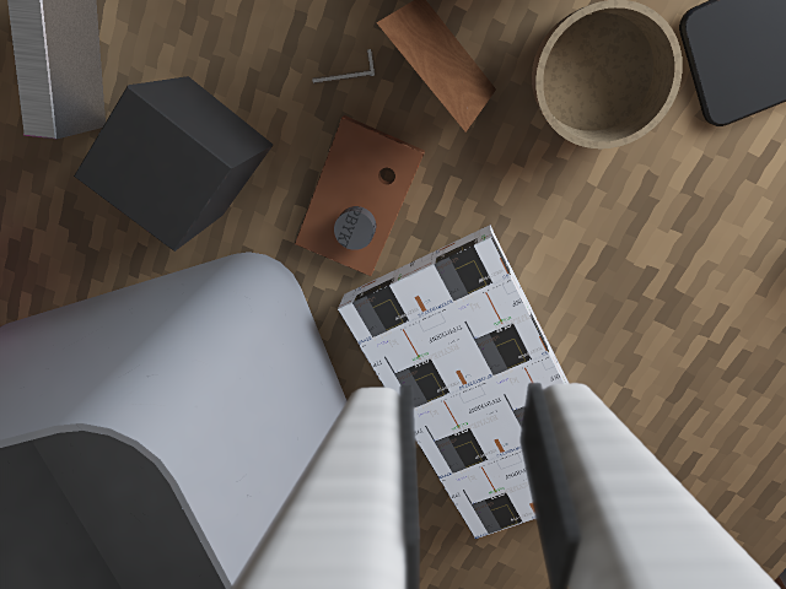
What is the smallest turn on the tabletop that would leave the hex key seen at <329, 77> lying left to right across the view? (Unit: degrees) 8 deg
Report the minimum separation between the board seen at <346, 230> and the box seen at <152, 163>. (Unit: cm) 3.7 centimeters
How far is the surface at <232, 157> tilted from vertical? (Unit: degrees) 0 deg
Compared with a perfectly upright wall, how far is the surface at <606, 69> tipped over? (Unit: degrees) 90 deg
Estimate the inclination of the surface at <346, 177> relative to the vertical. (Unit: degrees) 90 deg
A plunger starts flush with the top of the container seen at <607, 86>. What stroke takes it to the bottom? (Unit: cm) 3.7 centimeters
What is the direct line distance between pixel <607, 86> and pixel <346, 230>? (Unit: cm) 18.7 centimeters
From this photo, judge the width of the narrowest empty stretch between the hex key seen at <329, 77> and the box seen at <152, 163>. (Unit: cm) 4.9 centimeters
